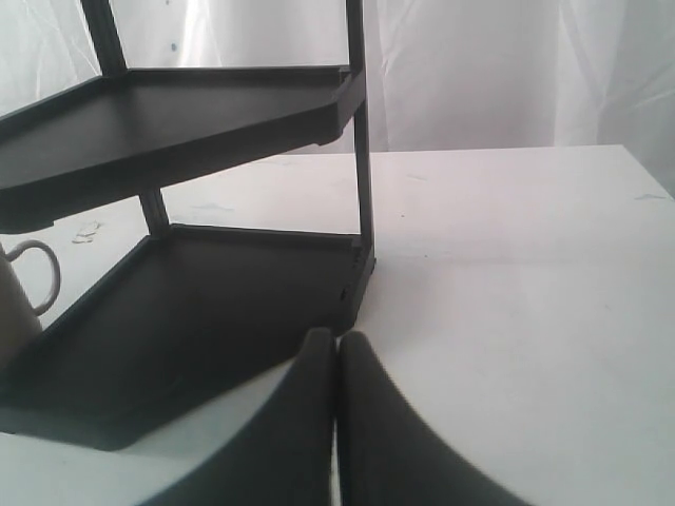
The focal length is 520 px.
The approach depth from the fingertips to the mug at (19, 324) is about 23.5 cm.
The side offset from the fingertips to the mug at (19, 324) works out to 22.7 cm to the left.
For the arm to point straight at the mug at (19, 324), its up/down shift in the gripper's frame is 12.4 cm down.
